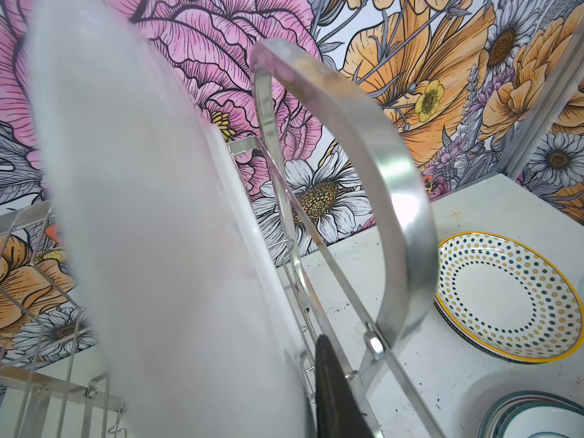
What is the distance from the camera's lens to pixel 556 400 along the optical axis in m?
0.315

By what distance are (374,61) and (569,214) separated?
25.03 inches

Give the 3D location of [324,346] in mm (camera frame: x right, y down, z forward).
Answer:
(11, 41, 86)

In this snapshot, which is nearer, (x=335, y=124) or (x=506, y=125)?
(x=335, y=124)

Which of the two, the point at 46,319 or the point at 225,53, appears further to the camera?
the point at 46,319

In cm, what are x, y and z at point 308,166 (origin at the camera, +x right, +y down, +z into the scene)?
(2.8, -7.9, 39.8)

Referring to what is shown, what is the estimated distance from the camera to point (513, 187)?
23.24 inches

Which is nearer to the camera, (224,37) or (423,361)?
(224,37)

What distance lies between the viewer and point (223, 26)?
246mm

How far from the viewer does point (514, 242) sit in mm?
431

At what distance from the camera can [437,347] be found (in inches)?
15.58

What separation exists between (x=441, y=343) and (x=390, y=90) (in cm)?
38.3

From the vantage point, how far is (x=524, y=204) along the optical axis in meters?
0.554

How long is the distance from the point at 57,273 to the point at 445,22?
620 millimetres

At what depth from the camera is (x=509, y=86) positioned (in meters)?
0.466

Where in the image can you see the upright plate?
[155,226]

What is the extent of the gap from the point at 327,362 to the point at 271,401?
2.0 centimetres

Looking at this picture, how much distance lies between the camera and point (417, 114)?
1.362 ft
